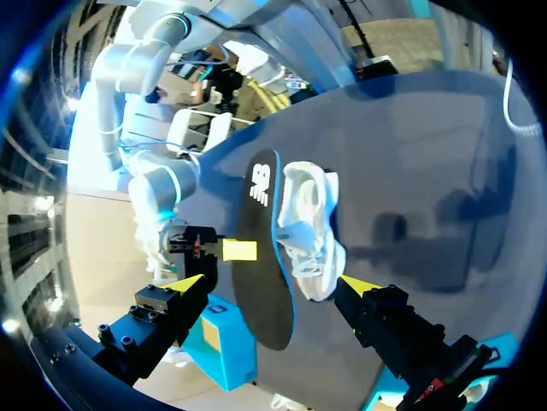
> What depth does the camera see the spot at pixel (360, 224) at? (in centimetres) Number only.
34.1
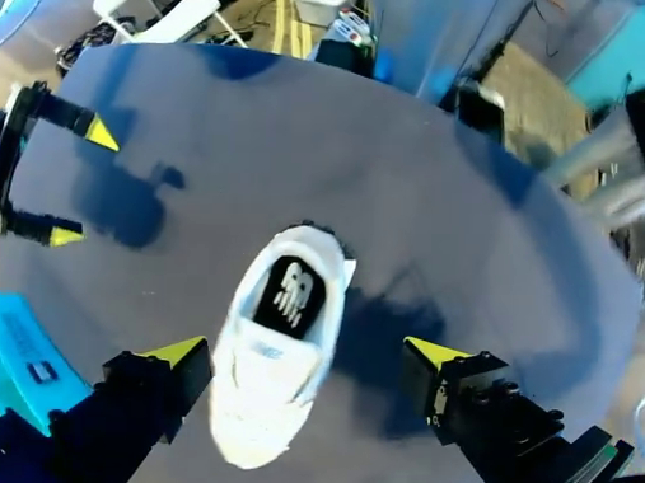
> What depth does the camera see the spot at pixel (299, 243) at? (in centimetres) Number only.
19.1
